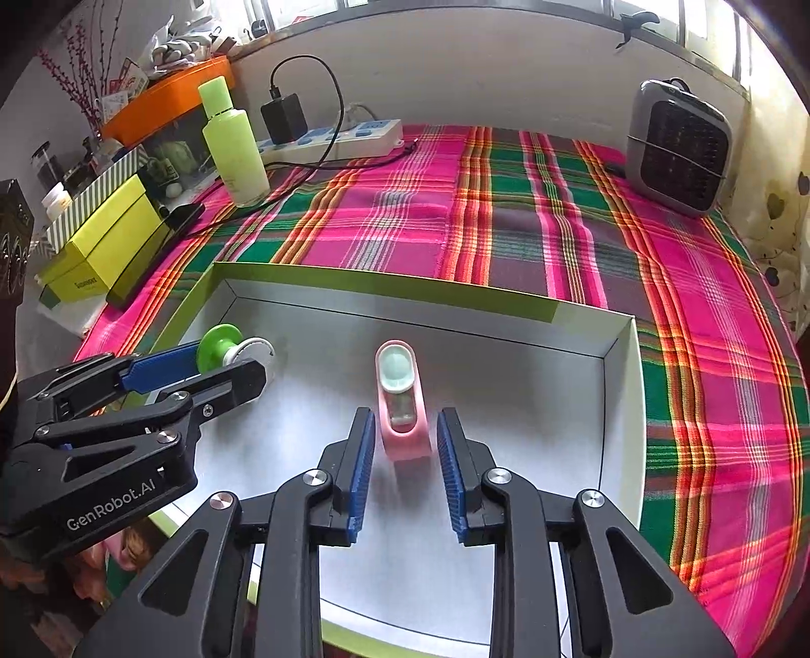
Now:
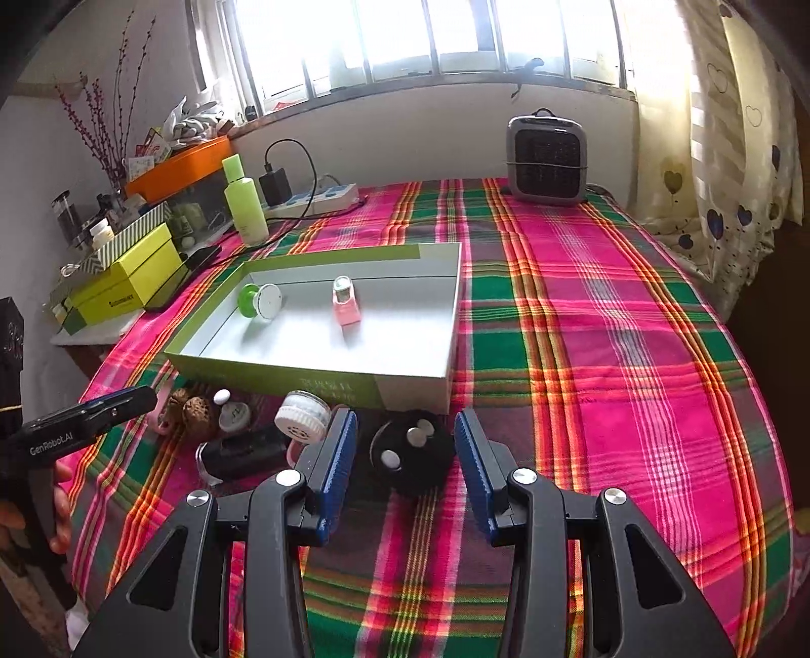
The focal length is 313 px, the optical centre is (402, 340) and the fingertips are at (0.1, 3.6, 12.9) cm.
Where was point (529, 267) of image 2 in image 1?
[685, 348]
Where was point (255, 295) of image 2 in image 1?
[228, 355]
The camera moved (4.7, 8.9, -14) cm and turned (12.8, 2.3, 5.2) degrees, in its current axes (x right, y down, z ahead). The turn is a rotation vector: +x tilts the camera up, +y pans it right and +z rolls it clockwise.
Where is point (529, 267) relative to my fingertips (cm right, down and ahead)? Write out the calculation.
Match in image 1: (685, 348)
Lens distortion: too large to triangulate
Depth ≈ 27.6 cm
Right of the camera ≈ 12.1 cm
Down from the camera ≈ -7.0 cm
Offset = (right, down, depth) - fingertips = (12.1, -7.0, 27.6) - (0.1, 3.6, 12.9) = (12.0, -10.6, 14.7) cm
Is that point where the fingertips would close? no
